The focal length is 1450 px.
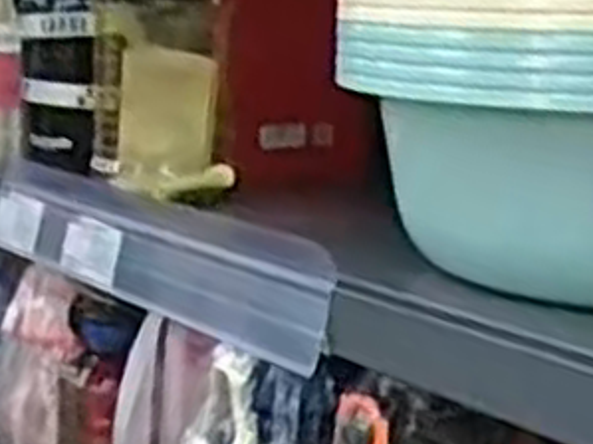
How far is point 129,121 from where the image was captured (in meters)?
0.897

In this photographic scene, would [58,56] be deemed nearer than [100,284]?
No

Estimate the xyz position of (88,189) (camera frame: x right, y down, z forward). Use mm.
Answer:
(-132, -21, 923)

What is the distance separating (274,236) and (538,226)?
241 millimetres

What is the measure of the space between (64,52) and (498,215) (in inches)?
14.94

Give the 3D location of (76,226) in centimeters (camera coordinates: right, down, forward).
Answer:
(-13.6, 0.3, 90.1)

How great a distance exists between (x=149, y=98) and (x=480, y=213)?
10.11 inches

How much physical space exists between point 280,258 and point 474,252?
8.48 inches

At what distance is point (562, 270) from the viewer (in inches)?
29.17

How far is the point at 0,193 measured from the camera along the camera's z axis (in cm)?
103.0

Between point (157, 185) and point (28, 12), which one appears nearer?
point (157, 185)

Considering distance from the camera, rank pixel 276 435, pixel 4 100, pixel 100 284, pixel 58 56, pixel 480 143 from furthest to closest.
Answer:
pixel 4 100 > pixel 58 56 > pixel 100 284 > pixel 276 435 > pixel 480 143

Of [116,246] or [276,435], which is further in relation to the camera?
[116,246]

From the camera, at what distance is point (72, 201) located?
0.928m

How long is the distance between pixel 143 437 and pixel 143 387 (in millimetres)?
32

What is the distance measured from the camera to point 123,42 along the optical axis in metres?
0.886

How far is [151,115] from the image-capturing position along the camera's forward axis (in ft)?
2.909

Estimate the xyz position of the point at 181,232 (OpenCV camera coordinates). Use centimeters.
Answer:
(-7.0, 0.7, 88.2)

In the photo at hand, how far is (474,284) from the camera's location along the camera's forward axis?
0.733m

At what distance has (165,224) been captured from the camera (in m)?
0.880

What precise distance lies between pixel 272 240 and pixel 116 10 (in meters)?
0.175

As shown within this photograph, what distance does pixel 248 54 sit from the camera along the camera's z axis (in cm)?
96.1

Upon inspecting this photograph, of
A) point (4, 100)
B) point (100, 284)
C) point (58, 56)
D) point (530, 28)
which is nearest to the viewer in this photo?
point (530, 28)
